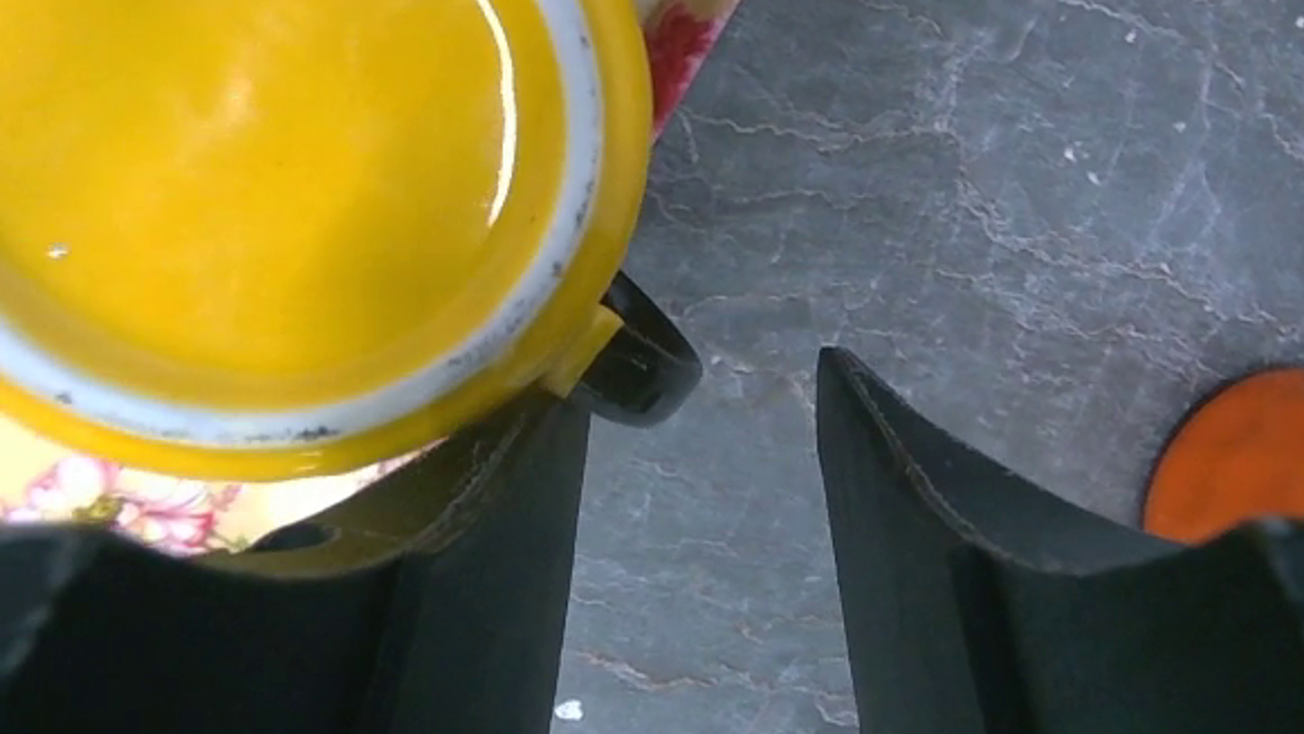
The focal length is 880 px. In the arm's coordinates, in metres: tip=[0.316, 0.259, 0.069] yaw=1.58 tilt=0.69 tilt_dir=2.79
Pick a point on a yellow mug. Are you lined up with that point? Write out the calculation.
Yellow mug: at (245, 88)
Going straight down, the gripper lands at: (636, 283)
Gap right in the picture ≈ -0.057 m
Gap up in the picture ≈ 0.050 m
Picture right, in the arm's axes = (cos(yaw), sin(yaw)) = (cos(1.58), sin(1.58)) = (-0.009, 1.000)
Picture up, in the arm's axes = (-sin(yaw), cos(yaw)) = (-1.000, -0.009)
Move = gap right × picture right + gap up × picture up = -0.057 × (-0.009, 1.000) + 0.050 × (-1.000, -0.009) = (-0.049, -0.057) m
New position = tip + move = (0.316, 0.259) + (-0.049, -0.057) = (0.267, 0.202) m
Distance to move = √((-0.049)² + (-0.057)²) = 0.075 m
Lined up (within 0.02 m)? 0.075 ≥ 0.02, so no
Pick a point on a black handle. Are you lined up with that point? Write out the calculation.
Black handle: at (640, 358)
Going straight down, the gripper lands at: (636, 283)
Gap right in the picture ≈ -0.015 m
Gap up in the picture ≈ 0.011 m (as if seen from straight overhead; perspective puts the point's pixel below the landing spot)
Picture right, in the arm's axes = (cos(yaw), sin(yaw)) = (cos(1.58), sin(1.58)) = (-0.009, 1.000)
Picture up, in the arm's axes = (-sin(yaw), cos(yaw)) = (-1.000, -0.009)
Move = gap right × picture right + gap up × picture up = -0.015 × (-0.009, 1.000) + 0.011 × (-1.000, -0.009) = (-0.011, -0.015) m
New position = tip + move = (0.316, 0.259) + (-0.011, -0.015) = (0.305, 0.244) m
Distance to move = √((-0.011)² + (-0.015)²) = 0.019 m
Lined up (within 0.02 m)? 0.019 < 0.02, so yes
